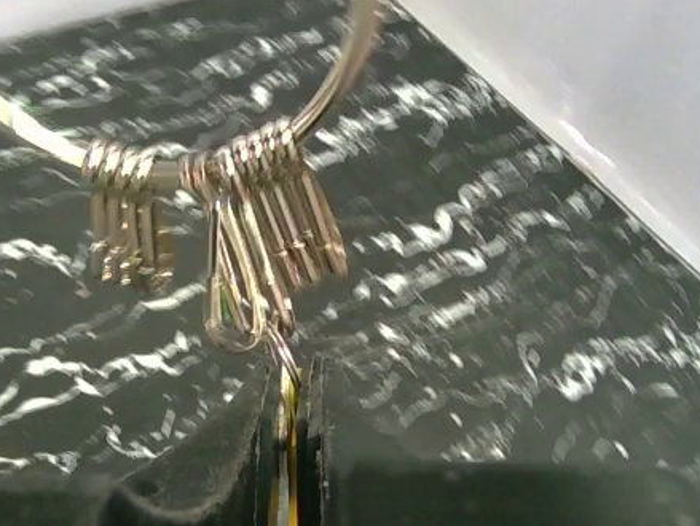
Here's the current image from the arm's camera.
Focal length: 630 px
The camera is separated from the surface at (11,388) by 0.41 metres.
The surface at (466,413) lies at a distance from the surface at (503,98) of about 0.37 metres.
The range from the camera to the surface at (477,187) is 0.60 metres.
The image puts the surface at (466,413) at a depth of 0.45 metres.
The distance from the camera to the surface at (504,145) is 0.64 metres.
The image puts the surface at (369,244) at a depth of 0.53 metres.
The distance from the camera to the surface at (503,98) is 0.68 metres.
